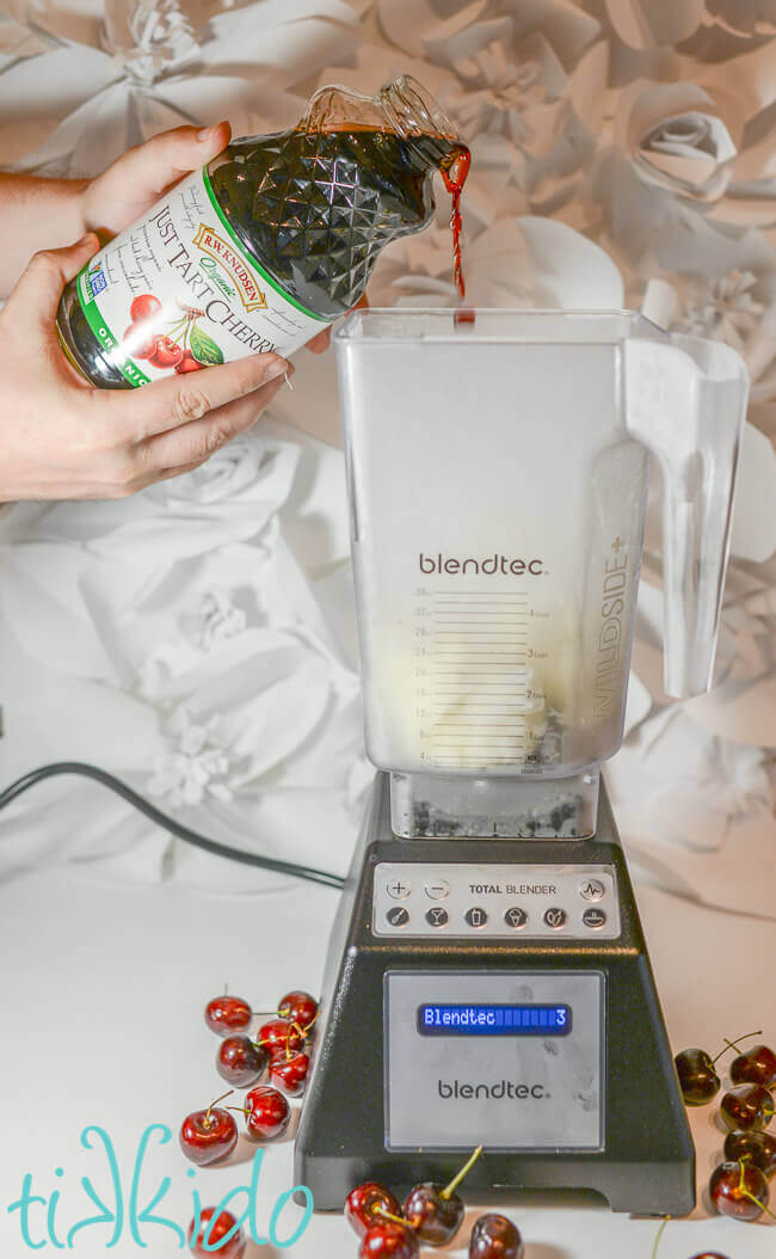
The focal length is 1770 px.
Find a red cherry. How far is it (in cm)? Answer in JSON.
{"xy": [209, 1135], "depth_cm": 77.2}
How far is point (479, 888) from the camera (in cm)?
75.8
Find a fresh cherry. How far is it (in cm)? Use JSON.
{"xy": [438, 1208], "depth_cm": 73.1}
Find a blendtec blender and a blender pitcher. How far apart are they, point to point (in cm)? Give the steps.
Blendtec blender: pixel (510, 744), depth ≈ 77.9 cm
Blender pitcher: pixel (524, 548), depth ≈ 74.6 cm
Difference in the image plane ≈ 8.5 cm
Depth difference = 77.9 - 74.6 = 3.3 cm
Total distance = √(difference in the image plane² + depth difference²) = √(8.5² + 3.3²) = 9.1 cm
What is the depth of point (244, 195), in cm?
73.8
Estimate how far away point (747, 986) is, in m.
0.910
